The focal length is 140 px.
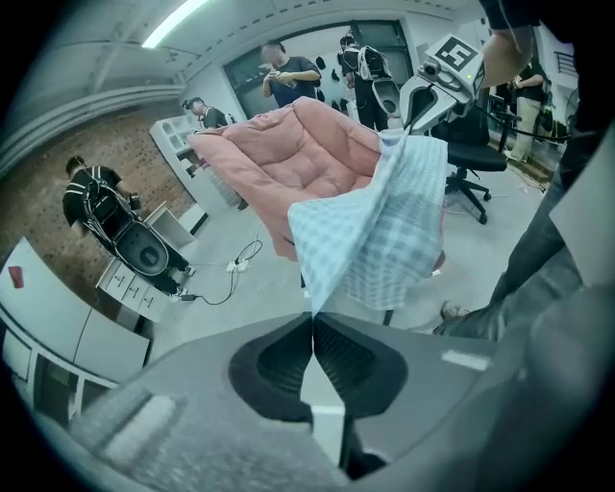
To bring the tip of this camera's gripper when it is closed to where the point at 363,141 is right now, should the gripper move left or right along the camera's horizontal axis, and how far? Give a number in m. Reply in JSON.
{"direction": "right", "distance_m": 0.216}

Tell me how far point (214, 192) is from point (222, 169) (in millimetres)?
2429

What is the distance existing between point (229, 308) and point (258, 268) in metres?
0.359

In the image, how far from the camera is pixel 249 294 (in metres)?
0.905

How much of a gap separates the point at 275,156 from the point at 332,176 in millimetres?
255

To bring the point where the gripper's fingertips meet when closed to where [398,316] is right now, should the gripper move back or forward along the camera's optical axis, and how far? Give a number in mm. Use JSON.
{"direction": "forward", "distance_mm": 452}

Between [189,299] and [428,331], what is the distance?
67.06 inches

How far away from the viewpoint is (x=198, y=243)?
1747mm

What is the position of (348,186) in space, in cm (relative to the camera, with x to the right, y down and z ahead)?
(17.0, -23.8, 61.6)

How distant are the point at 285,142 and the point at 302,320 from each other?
63.2 cm

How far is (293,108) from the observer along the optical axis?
554mm

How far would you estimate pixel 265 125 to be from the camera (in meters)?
0.467

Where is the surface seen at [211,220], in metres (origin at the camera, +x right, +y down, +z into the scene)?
(-1.672, -0.333, 2.181)

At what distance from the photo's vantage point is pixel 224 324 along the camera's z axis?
0.796 metres

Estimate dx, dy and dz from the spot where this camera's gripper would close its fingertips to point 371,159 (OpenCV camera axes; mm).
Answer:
(249, -396, 429)

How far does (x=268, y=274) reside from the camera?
3.213 ft

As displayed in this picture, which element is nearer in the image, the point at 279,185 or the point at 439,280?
the point at 279,185

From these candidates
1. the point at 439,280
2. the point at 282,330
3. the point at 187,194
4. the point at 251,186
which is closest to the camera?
the point at 282,330

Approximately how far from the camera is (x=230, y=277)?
42.34 inches

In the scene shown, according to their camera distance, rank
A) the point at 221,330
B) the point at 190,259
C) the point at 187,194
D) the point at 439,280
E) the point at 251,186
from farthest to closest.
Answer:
the point at 187,194 → the point at 190,259 → the point at 221,330 → the point at 439,280 → the point at 251,186

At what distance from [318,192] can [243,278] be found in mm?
855

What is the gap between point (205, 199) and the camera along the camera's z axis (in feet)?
7.354

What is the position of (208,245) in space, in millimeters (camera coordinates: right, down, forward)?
(-1277, 68, 1593)

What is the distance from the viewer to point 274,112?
498 mm

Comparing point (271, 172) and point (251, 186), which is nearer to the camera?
point (251, 186)

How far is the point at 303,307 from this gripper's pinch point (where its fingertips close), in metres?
0.703

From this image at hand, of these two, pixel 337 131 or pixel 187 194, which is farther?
pixel 187 194
